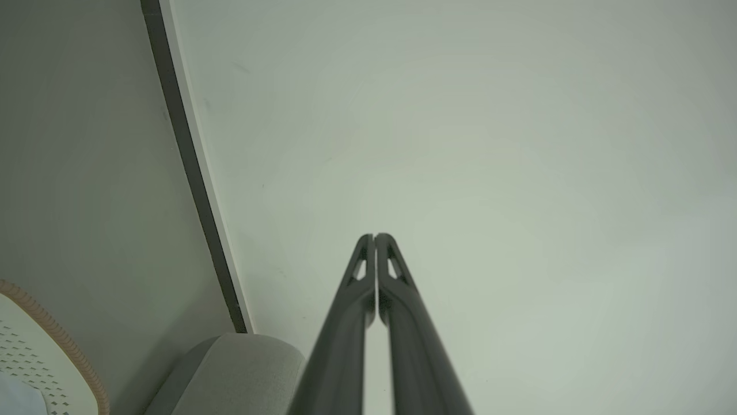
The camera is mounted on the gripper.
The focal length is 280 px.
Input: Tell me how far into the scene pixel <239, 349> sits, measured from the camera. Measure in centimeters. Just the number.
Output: 67.1
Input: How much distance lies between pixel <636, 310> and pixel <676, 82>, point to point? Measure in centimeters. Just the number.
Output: 70.8
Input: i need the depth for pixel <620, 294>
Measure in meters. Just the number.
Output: 0.863
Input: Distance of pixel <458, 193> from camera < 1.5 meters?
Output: yes
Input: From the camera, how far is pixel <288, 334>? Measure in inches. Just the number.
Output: 39.6
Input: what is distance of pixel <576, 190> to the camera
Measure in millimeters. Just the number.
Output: 716
